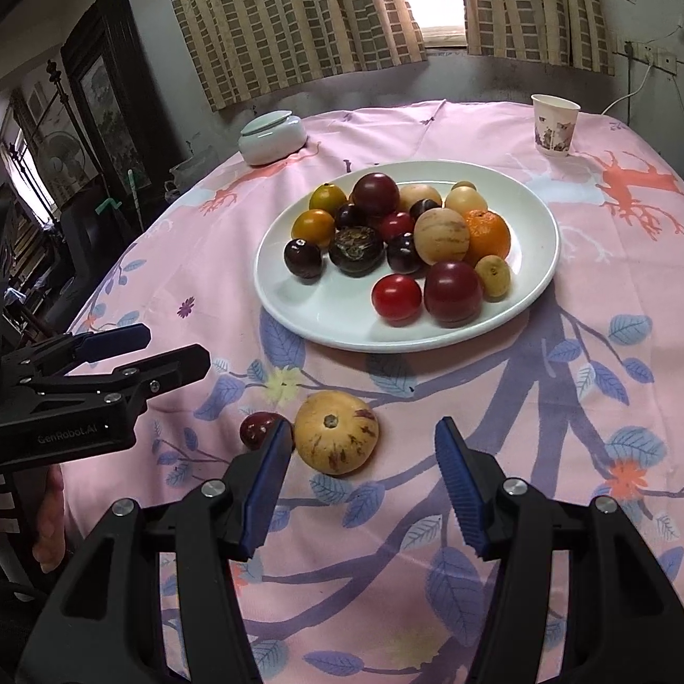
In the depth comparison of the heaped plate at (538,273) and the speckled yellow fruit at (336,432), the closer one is the speckled yellow fruit.
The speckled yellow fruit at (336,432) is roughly 5 cm across.
